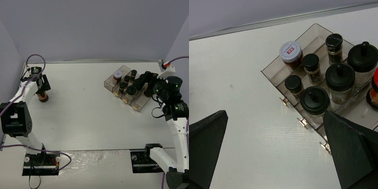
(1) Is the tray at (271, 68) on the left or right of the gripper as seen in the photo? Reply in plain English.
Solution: Confirmed: left.
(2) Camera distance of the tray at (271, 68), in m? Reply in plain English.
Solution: The camera is 0.513 m from the tray at (271, 68).
